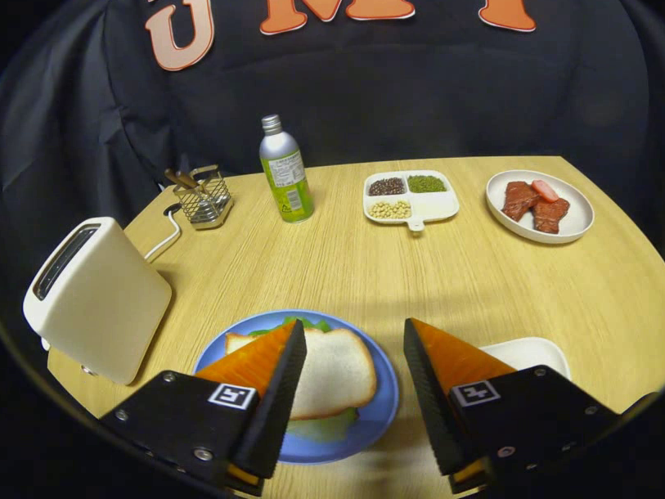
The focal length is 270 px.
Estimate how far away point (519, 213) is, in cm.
36.8
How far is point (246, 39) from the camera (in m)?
0.490
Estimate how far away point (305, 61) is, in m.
0.528
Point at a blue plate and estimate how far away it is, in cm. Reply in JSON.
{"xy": [379, 410], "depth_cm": 17.0}
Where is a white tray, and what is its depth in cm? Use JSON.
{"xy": [529, 352], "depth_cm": 19.6}
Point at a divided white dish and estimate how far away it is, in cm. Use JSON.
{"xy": [411, 199], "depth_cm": 44.4}
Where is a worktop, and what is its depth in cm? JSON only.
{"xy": [348, 269], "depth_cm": 34.8}
